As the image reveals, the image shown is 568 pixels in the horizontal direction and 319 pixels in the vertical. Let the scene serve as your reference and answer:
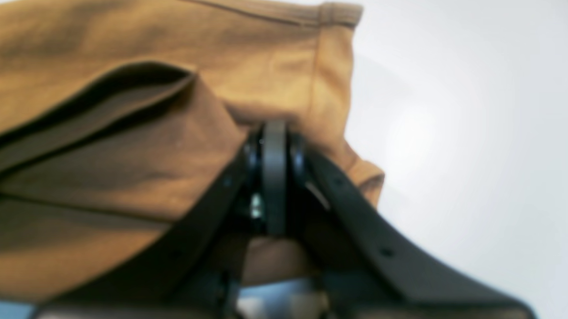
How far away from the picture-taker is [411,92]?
17.1cm

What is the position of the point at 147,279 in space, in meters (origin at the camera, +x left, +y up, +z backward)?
(0.025, -0.022, -0.050)

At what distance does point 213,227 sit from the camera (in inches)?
2.57

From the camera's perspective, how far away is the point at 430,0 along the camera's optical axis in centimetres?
21.8

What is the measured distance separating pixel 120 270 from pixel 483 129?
197 millimetres

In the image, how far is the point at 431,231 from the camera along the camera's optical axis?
5.21 inches

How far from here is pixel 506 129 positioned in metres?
0.169

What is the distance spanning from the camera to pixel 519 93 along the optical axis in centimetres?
18.6

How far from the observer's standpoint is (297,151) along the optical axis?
0.095m

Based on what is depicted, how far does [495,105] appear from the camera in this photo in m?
0.177

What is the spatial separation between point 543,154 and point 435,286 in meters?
0.179

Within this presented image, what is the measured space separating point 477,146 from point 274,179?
0.447 ft

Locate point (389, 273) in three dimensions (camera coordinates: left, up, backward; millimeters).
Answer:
(-20, -22, -51)

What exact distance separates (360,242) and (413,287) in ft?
0.045

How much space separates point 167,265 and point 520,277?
161 millimetres

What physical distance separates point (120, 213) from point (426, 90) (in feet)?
0.620

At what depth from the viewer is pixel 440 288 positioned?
0.158 ft

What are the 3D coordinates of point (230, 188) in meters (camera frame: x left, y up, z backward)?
(0.016, -0.009, -0.081)

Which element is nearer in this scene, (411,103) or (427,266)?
(427,266)
